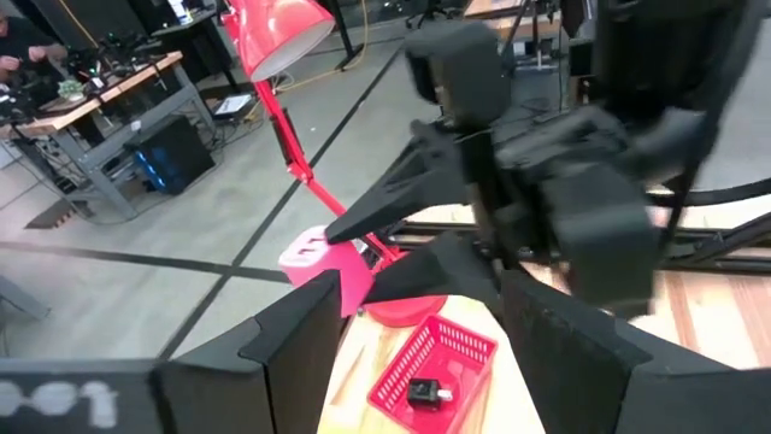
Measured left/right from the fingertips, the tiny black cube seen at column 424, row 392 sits 4 centimeters to the right.
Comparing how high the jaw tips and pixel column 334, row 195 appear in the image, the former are lower.
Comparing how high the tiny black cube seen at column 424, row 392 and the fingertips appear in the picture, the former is lower.
